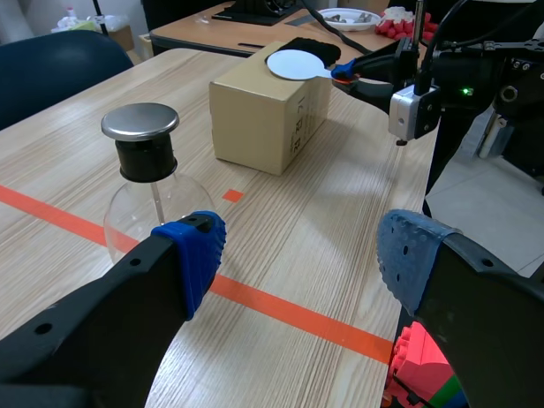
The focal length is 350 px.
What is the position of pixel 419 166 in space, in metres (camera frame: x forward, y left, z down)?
(0.458, -0.195, -0.050)

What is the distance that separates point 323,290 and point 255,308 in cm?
6.3

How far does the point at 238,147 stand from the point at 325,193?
12.4 centimetres

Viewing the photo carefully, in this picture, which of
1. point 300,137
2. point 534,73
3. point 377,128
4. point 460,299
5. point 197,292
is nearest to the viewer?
point 460,299

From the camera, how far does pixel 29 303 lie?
297mm

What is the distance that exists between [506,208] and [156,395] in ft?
5.670

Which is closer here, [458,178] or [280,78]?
[280,78]

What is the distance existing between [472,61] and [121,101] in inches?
20.43

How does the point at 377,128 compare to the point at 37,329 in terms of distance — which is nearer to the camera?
the point at 37,329

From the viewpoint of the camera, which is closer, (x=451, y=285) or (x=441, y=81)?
(x=451, y=285)

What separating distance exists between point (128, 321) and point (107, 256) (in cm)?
28.2

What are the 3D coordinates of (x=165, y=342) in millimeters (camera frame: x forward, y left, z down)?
(105, 33, 42)

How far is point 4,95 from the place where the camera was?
0.559 m

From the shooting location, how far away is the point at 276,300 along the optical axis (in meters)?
0.302

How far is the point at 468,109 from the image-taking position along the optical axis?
0.356 m

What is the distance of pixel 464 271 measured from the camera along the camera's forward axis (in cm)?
9.0

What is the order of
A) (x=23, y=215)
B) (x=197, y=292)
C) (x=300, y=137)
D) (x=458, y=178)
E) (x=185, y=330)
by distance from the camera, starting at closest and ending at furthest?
(x=197, y=292) → (x=185, y=330) → (x=23, y=215) → (x=300, y=137) → (x=458, y=178)

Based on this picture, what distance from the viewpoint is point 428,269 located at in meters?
0.104

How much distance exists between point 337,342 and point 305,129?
0.939ft

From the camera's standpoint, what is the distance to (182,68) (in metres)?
0.704

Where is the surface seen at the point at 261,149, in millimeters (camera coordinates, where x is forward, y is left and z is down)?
(425, 12, -66)

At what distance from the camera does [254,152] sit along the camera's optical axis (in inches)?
17.03

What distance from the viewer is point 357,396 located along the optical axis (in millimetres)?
243
